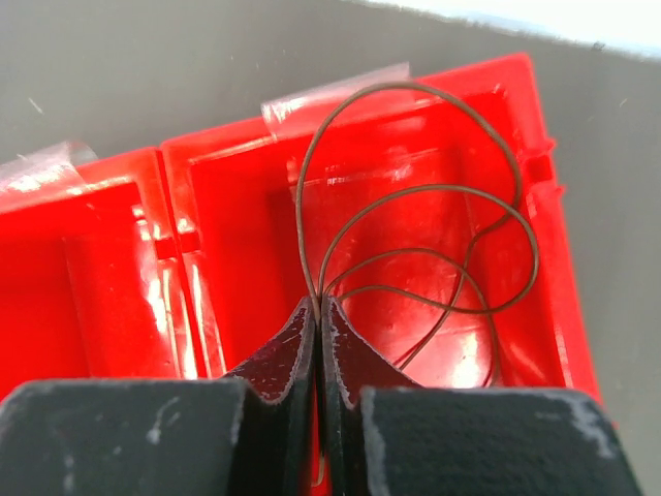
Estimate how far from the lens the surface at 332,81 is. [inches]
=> Roughly 8.0 in
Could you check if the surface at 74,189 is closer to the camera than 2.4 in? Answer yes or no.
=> No
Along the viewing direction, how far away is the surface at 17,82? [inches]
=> Roughly 9.0 in
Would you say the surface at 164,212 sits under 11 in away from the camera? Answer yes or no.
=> Yes
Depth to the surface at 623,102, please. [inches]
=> Roughly 7.3 in
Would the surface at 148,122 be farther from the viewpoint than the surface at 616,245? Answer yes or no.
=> Yes
